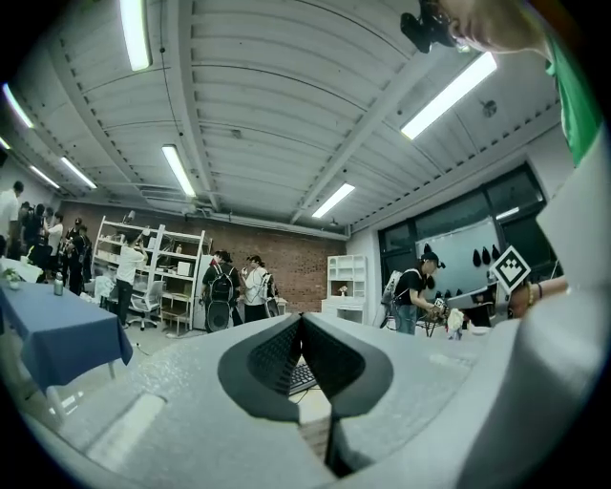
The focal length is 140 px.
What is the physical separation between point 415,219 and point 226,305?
406.9cm

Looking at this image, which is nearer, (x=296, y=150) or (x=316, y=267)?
(x=296, y=150)

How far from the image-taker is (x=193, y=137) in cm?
131.6

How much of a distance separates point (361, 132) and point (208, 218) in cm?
354.2

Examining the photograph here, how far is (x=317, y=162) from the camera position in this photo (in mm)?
2036

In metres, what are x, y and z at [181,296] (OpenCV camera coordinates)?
(-2.300, 1.095, 2.189)

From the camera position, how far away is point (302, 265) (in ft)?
12.53

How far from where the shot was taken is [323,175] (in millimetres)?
2139

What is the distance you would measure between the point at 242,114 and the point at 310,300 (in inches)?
156.66

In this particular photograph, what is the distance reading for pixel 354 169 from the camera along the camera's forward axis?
208.9 centimetres

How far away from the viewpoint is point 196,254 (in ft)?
9.62

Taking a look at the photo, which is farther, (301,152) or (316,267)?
(316,267)

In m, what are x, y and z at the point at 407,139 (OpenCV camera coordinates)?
(1.372, -1.302, 1.406)

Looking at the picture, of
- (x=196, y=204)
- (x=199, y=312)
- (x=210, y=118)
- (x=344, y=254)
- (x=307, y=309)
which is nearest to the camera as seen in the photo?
(x=210, y=118)

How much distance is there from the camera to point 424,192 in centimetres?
216.0

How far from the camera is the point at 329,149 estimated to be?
178.1cm

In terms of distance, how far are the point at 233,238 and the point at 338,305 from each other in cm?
297.3
